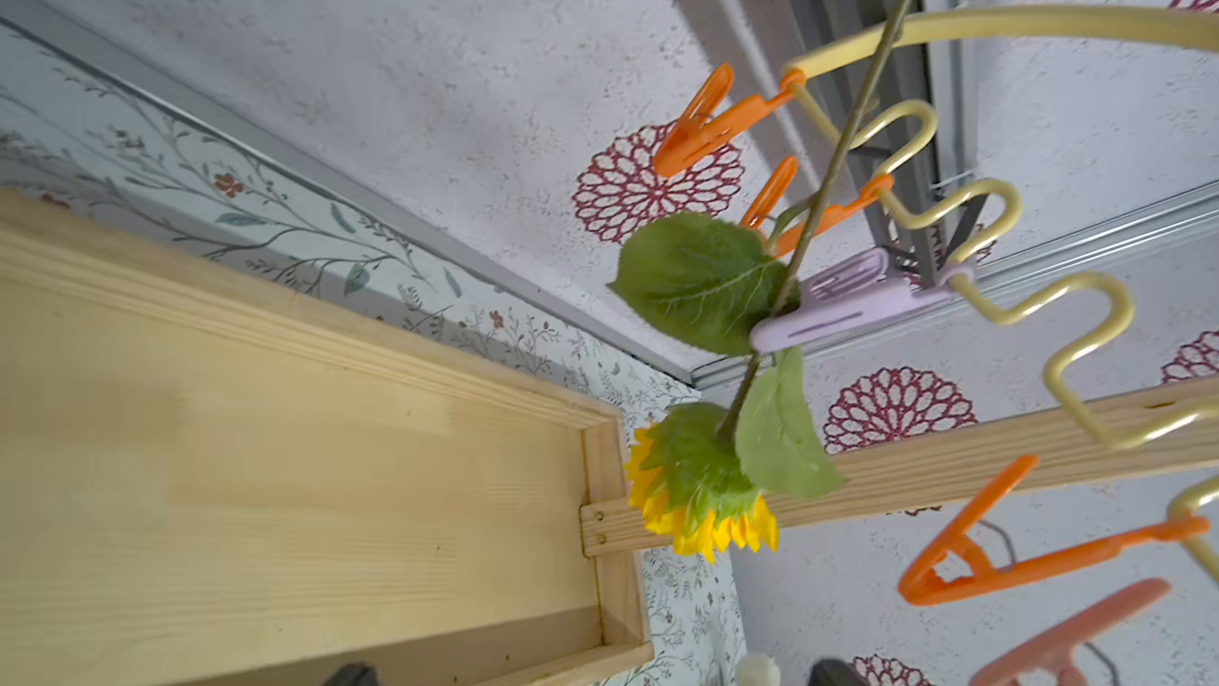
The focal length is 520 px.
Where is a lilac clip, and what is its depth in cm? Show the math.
Position in the image: (853, 295)
Edge pixels: (847, 260), (867, 324)
Size in pixels = sqrt((867 - 847)^2 + (324 - 260)^2) = 67 px
Real size: about 2.5 cm
Distance = focal length * real size / size in pixels = 520 * 2.5 / 67 = 19.4 cm
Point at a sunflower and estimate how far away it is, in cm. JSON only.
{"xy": [697, 500], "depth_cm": 25.3}
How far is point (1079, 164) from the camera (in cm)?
54.6
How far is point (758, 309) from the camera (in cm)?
21.0
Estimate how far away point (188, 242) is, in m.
0.30
